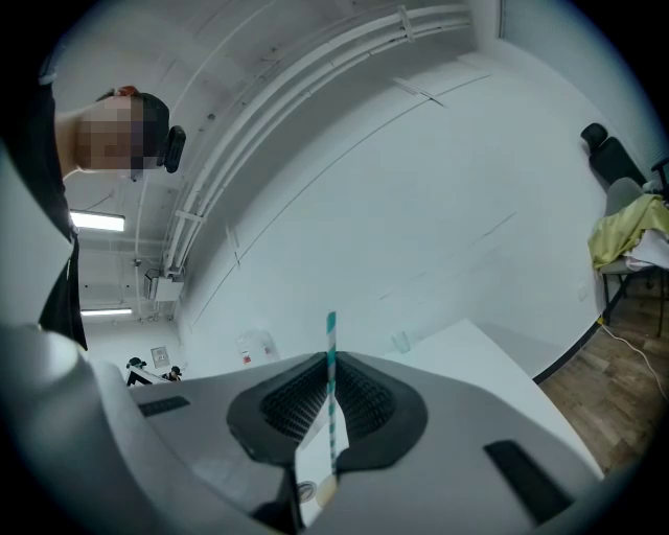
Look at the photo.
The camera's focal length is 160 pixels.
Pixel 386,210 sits 37 inches from the camera.
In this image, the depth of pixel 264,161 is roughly 60 inches.
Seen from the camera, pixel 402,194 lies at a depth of 35 inches.
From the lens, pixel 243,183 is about 66 inches away.
